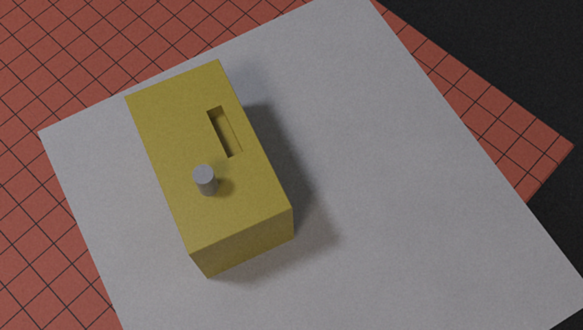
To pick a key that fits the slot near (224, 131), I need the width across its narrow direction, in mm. 12
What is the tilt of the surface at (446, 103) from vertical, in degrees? 86
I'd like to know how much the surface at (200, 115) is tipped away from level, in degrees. 0
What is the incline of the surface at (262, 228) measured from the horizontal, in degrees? 90
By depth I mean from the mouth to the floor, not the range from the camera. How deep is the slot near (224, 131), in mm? 13
